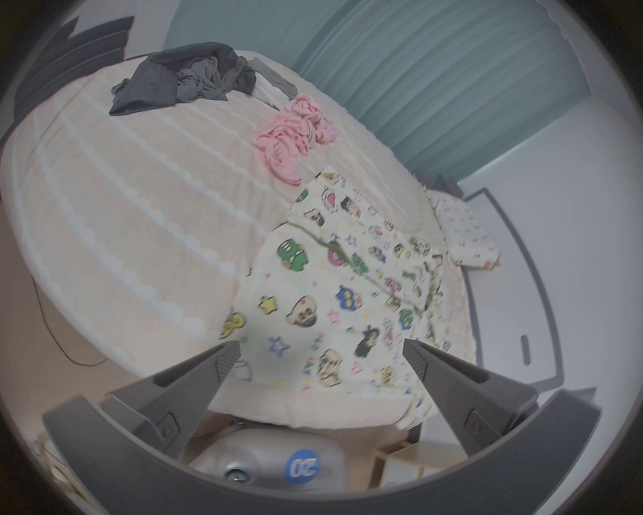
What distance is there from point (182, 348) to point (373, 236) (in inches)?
15.66

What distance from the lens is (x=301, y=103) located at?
1.198ft

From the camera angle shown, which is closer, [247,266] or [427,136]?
[247,266]

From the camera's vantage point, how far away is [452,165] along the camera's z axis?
130.6 centimetres

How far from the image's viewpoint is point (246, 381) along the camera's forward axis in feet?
0.516

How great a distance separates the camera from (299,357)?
197 millimetres

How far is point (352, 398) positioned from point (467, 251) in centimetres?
101.2

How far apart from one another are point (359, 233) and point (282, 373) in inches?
11.56

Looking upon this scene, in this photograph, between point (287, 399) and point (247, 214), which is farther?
point (247, 214)

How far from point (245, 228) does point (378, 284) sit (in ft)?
0.866

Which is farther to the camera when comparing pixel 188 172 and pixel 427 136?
pixel 427 136

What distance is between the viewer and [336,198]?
36.7 cm

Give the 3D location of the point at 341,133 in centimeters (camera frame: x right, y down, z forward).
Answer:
(8.4, -52.0, 63.3)

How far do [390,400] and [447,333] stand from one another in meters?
0.336

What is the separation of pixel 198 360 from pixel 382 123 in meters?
1.671

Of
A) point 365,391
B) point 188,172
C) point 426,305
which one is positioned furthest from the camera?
point 426,305

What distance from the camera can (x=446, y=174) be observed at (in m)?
1.404

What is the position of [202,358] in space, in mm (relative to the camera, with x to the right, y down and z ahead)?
(-54, 46, 63)

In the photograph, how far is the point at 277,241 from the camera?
9.67 inches

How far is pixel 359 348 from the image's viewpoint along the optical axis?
0.253 m

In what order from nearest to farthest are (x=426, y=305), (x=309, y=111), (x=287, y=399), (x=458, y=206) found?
(x=287, y=399) → (x=309, y=111) → (x=426, y=305) → (x=458, y=206)

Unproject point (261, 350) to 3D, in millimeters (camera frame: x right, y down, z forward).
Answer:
(-68, 106, 177)

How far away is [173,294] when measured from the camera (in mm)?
148
